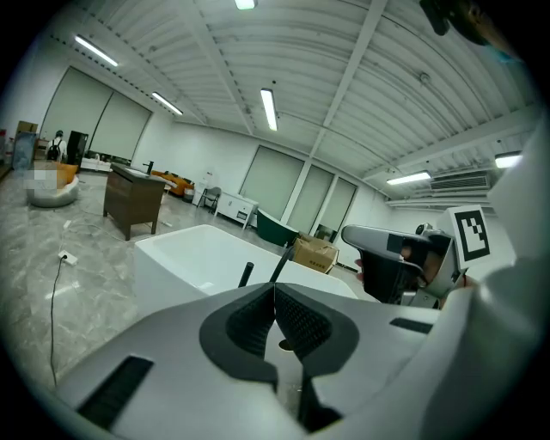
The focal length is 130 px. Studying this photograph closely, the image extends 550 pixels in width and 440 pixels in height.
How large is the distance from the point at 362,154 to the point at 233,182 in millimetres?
3744

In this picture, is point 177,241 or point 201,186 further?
point 201,186

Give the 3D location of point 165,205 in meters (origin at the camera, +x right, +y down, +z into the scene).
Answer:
(-2.662, -0.339, 2.632)

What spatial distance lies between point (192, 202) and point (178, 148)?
98.60 inches

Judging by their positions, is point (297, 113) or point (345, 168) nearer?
point (297, 113)

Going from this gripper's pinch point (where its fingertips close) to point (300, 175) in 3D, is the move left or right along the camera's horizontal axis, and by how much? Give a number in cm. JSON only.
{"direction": "right", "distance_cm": 79.3}

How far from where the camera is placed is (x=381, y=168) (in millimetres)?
2543

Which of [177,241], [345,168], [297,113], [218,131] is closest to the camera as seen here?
[177,241]

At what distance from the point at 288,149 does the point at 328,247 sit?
3144 mm

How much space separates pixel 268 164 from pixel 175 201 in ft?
9.996

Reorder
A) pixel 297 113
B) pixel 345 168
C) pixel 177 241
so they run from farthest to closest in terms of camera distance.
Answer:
pixel 345 168 → pixel 297 113 → pixel 177 241

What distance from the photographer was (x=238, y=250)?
112.0 centimetres

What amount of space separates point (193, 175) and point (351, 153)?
501.0 centimetres

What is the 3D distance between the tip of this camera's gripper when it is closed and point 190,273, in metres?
1.101

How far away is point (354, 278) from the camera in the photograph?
10.189 feet

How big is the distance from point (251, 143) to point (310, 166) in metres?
2.067

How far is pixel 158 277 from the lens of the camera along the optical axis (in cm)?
46.9

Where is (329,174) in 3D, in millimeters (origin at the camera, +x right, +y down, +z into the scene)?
(1739, -1410, 3787)

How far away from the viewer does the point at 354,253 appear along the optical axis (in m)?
3.776

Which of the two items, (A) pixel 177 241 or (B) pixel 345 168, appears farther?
(B) pixel 345 168

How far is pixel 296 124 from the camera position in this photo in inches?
104.00

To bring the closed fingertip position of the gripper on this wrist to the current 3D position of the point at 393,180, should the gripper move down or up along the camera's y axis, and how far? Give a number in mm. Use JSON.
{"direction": "up", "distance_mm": 948}

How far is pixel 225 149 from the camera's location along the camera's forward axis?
155.18 inches

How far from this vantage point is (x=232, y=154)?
394.4 centimetres

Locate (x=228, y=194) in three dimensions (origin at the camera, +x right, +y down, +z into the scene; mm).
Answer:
(-1290, -701, 3494)

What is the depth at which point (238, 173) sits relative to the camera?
157.07 inches

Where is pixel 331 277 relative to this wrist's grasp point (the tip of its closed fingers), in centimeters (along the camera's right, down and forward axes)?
(54.6, 50.7, 103.5)
